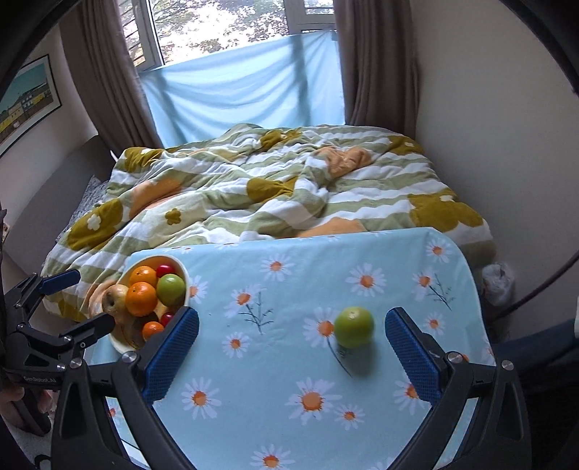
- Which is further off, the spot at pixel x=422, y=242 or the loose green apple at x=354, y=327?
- The spot at pixel x=422, y=242
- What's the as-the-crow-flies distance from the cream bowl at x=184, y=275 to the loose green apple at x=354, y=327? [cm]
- 27 cm
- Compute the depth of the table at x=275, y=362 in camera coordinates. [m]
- 0.27 m
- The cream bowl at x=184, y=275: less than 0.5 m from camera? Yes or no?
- Yes
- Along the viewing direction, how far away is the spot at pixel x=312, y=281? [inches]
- 13 in
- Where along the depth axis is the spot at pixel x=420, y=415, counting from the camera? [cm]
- 18 cm
